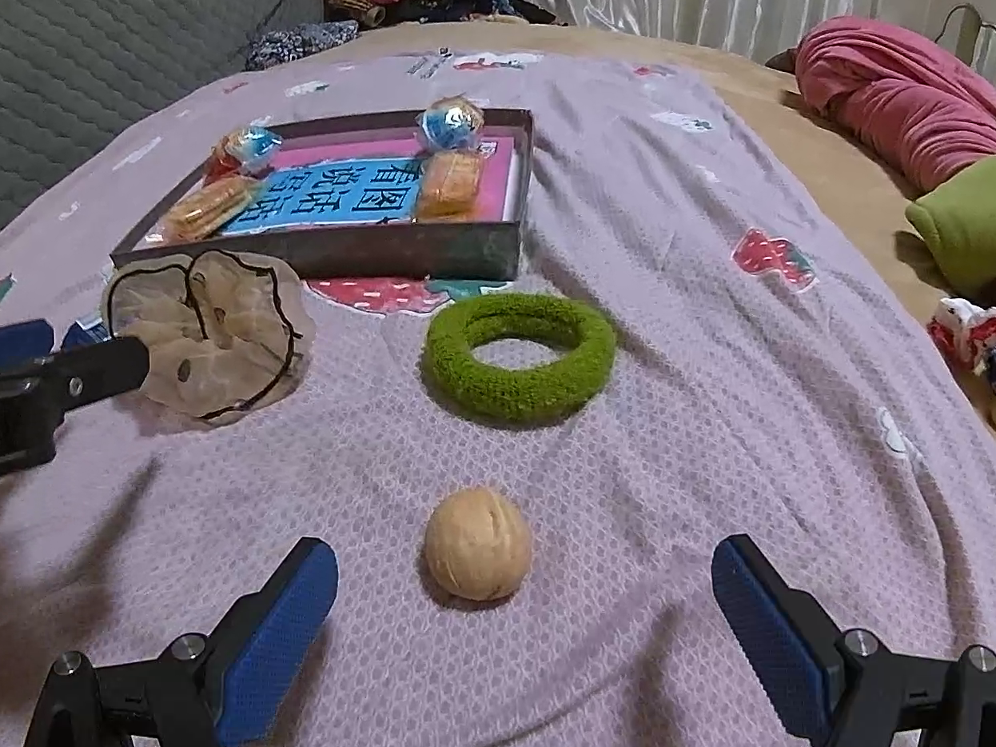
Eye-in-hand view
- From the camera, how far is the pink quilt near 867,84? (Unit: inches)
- ~20.4 in
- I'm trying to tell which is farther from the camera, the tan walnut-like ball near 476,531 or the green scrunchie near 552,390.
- the green scrunchie
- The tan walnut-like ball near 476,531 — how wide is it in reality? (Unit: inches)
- ~1.3 in
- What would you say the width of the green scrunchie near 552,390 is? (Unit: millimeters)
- ~76 mm
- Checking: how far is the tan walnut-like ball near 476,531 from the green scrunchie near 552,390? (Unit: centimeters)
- ~6.4 cm
